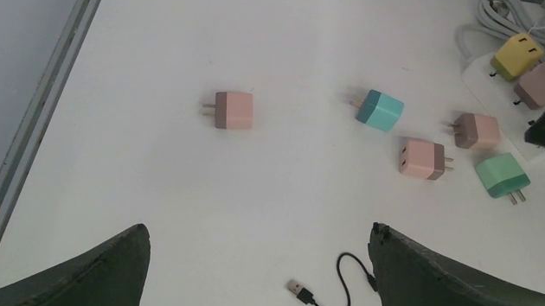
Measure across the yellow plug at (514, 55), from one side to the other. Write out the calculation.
Actual size ~ 4.4 cm
Edge pixels: (503, 44), (528, 69)
Apparent size = sqrt((528 - 503)**2 + (69 - 44)**2) = 35 px
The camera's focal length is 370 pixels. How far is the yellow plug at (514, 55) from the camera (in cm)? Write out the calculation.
Depth = focal length * actual size / apparent size = 370 * 4.4 / 35 = 46.5 cm
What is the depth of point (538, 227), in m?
0.444
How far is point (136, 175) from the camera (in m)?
0.434
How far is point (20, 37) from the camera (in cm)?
45.9
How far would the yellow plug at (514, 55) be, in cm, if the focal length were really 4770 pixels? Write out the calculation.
Depth = focal length * actual size / apparent size = 4770 * 4.4 / 35 = 599.7 cm
